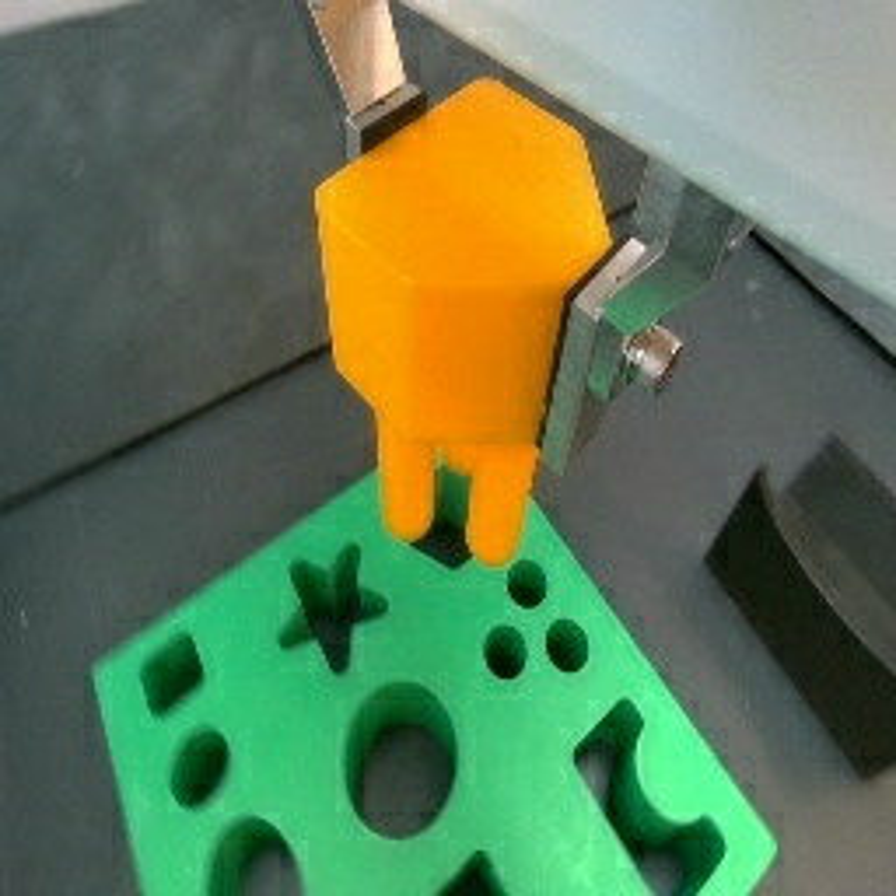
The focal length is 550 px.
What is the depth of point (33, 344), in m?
0.366
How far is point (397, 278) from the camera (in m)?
0.114
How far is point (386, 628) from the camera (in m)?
0.281
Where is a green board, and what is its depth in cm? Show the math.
Pixel: (246, 719)
Opposite edges: (99, 684), (659, 684)
Span in pixels = 659 - 99 = 560 px
Physical span ~ 27.5 cm
Depth = focal length * physical span / span in pixels = 550 * 27.5 / 560 = 27.0 cm
